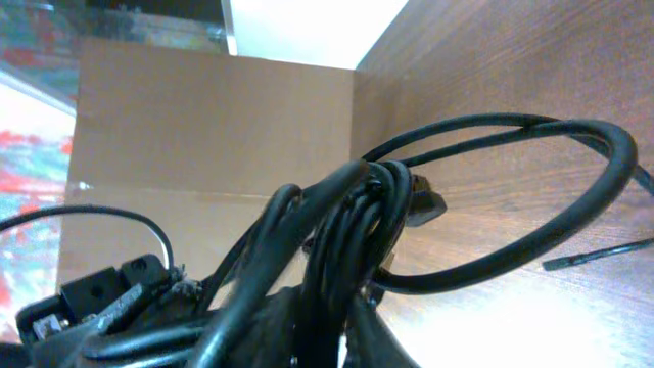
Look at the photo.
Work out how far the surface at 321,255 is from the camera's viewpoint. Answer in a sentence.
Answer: The surface at 321,255 has a depth from the camera of 9.5 centimeters.
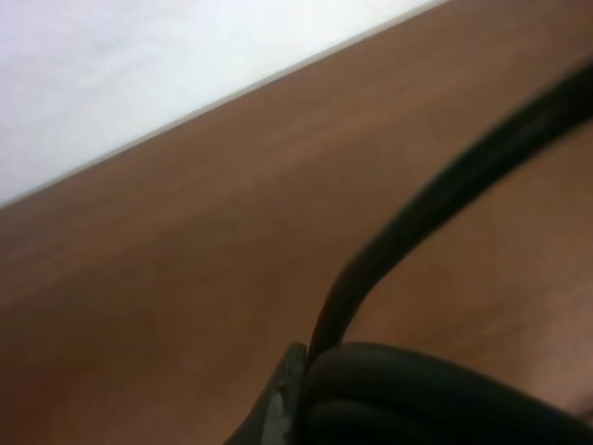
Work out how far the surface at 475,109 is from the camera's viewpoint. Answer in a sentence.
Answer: The surface at 475,109 has a depth from the camera of 41.2 centimeters.
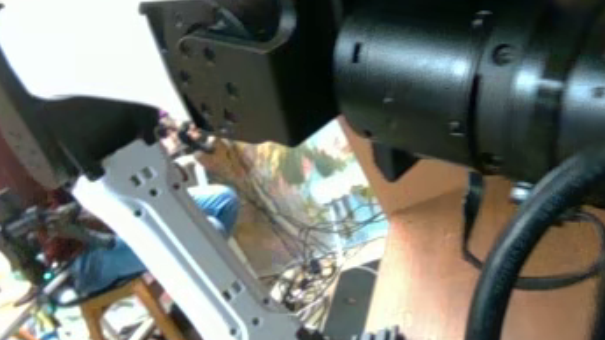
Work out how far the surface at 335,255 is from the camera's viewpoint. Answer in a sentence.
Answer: The surface at 335,255 has a depth from the camera of 253.5 centimeters.
